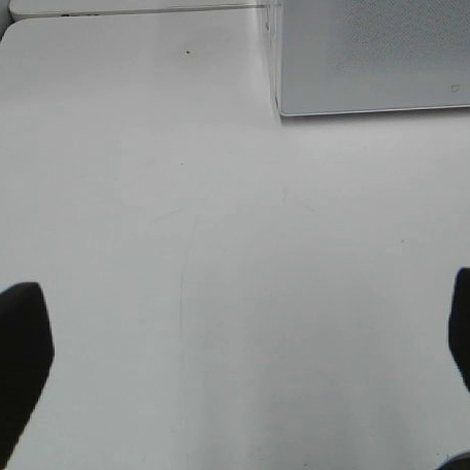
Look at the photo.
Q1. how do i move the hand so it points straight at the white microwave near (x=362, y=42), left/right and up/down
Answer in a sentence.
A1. To face the white microwave near (x=362, y=42) head-on, the hand should translate 10.7 cm right and 4.1 cm up.

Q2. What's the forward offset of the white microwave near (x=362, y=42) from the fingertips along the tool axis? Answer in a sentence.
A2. The approach-axis offset between the TCP and the white microwave near (x=362, y=42) is 38.7 cm.

